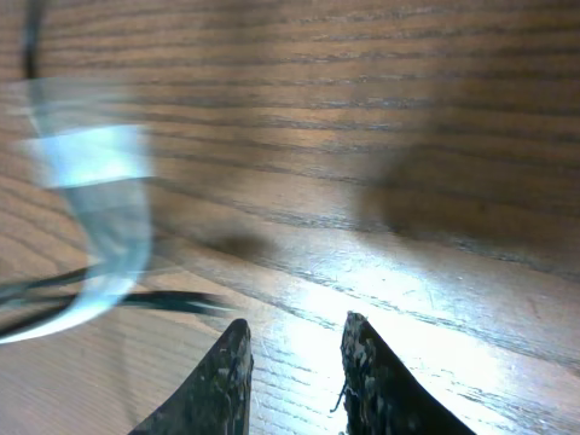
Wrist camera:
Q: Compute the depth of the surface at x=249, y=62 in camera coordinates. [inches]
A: 5.2 inches
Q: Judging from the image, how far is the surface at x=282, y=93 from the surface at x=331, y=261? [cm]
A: 5.8 centimeters
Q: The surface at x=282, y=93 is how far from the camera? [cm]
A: 12.8 centimeters
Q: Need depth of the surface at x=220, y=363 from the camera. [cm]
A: 7.1 centimeters
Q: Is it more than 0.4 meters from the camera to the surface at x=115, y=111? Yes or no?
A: No
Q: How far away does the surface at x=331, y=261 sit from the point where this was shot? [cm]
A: 13.1 centimeters
